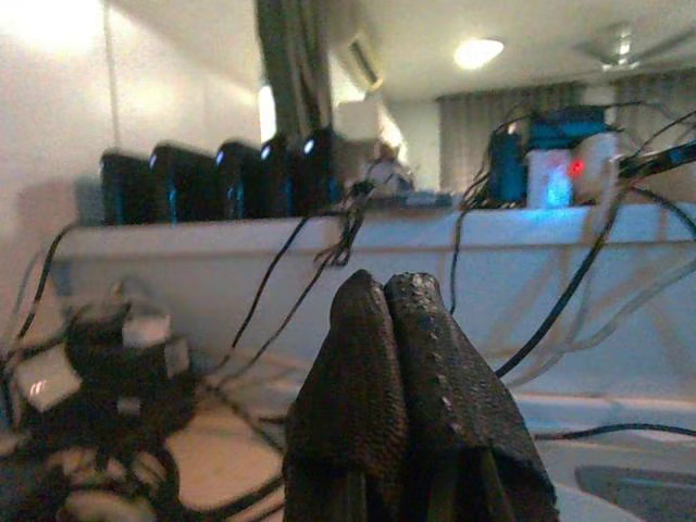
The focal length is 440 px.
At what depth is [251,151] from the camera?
59.9 centimetres

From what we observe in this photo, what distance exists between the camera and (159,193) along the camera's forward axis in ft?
1.936

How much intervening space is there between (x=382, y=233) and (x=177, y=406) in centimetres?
29.4

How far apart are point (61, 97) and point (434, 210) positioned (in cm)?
58.6

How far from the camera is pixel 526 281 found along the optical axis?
423 mm

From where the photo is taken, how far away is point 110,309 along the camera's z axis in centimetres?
53.4

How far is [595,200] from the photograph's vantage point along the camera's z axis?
0.424 meters

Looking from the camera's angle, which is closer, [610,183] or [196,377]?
[610,183]

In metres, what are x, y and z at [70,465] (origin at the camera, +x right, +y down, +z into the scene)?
(-0.269, 0.195, 0.422)

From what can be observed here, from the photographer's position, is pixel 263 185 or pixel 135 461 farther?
pixel 263 185

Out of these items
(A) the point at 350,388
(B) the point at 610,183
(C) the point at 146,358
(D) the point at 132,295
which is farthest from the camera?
(D) the point at 132,295

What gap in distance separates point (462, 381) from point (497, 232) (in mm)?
388

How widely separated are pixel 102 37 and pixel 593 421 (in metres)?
0.897

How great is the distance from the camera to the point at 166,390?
0.473 metres

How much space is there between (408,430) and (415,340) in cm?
1.4

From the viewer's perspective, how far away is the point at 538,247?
41.7 cm

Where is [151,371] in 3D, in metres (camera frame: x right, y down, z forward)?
(-0.208, 0.114, 0.459)

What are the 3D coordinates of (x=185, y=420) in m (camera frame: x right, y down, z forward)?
(-0.186, 0.178, 0.495)

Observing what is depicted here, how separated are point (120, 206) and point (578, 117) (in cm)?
59.3

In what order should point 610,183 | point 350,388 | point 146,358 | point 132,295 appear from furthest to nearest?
1. point 132,295
2. point 146,358
3. point 610,183
4. point 350,388

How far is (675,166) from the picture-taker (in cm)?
39.6

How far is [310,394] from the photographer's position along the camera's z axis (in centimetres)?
6.4

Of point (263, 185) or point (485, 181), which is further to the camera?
point (263, 185)
